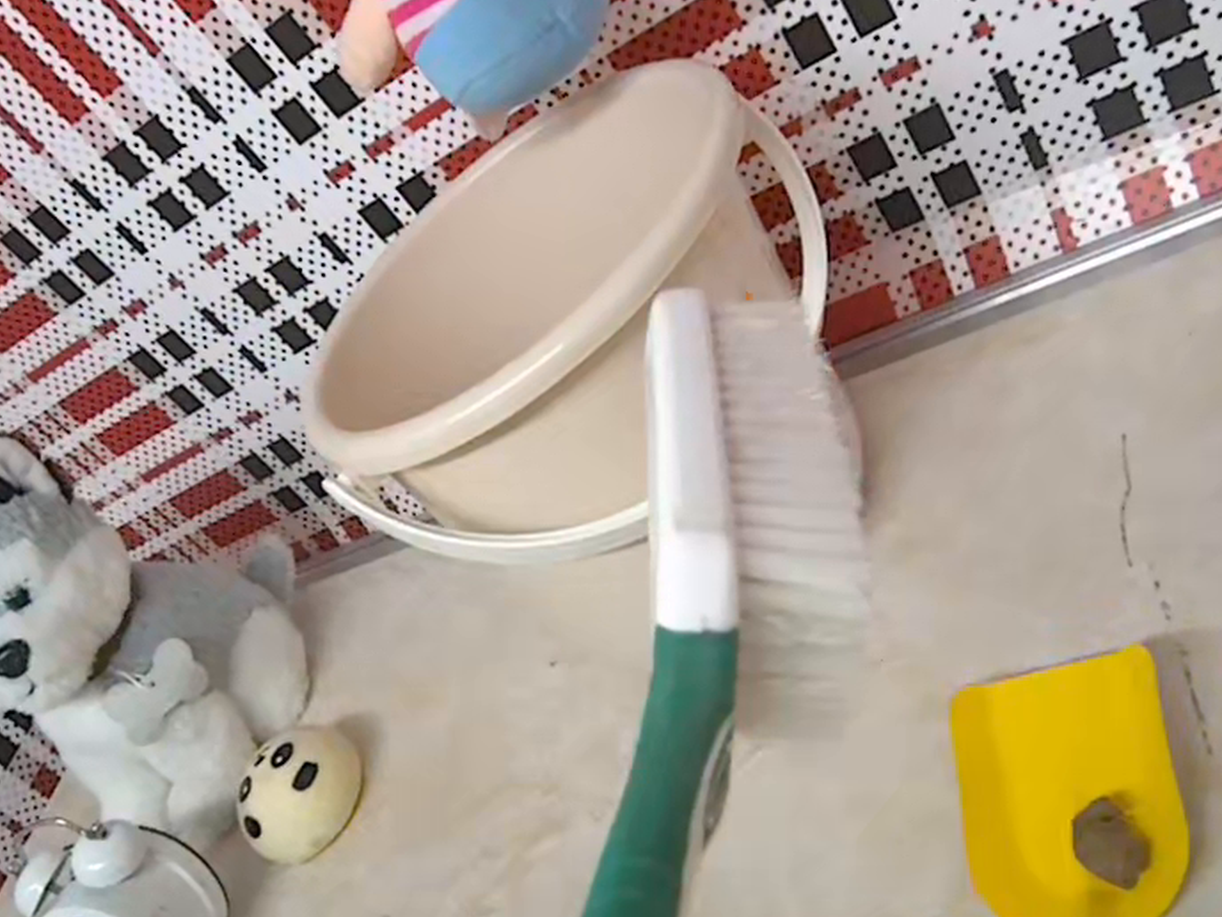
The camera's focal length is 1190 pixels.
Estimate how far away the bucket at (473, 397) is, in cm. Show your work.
Actual size: about 19.9 cm
Opposite edges: (391, 534), (750, 113)
Apparent size = sqrt((750 - 391)^2 + (534 - 113)^2) = 553 px
Distance from the camera = focal length * actual size / apparent size = 1190 * 19.9 / 553 = 42.8 cm
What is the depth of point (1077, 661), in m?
0.399
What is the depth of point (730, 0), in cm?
56.3
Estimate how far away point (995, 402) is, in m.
0.541
